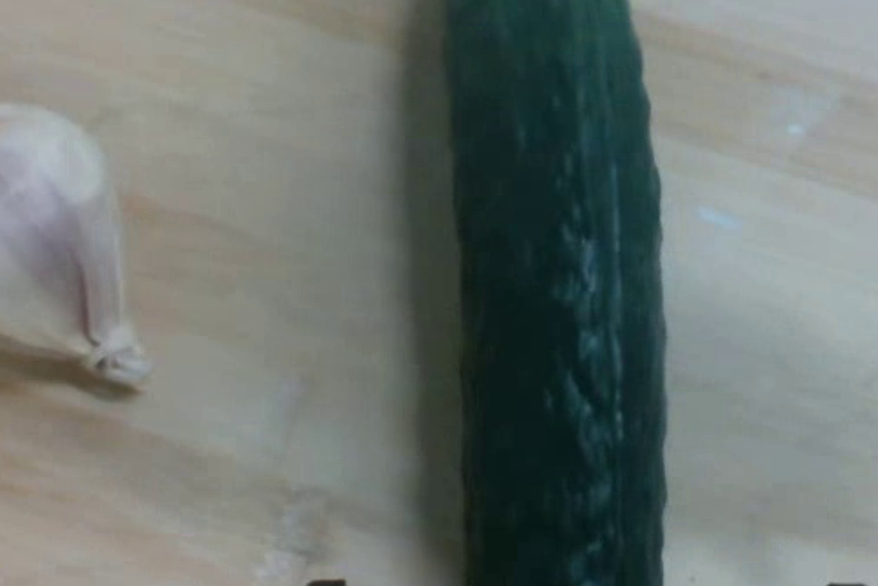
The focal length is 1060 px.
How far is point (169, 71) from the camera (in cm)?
23.3
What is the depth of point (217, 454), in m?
0.228
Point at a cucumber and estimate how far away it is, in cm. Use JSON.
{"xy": [562, 388], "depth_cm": 19.4}
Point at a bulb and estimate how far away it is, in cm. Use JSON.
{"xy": [6, 236], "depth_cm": 19.2}
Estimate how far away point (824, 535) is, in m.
0.223
